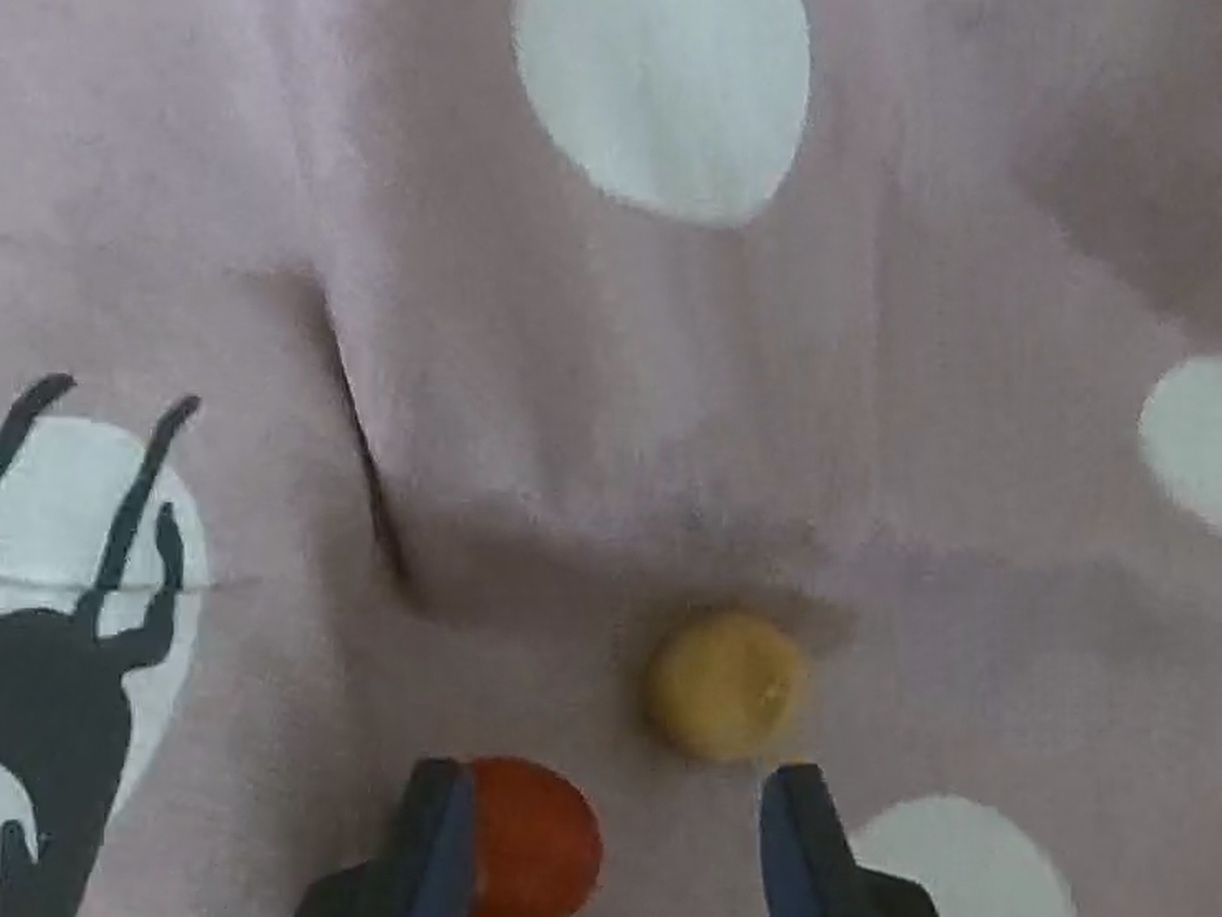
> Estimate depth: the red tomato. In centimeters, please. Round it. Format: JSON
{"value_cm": 14}
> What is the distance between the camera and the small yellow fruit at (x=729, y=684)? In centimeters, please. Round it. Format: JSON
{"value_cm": 17}
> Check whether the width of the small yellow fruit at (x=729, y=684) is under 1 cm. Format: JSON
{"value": false}
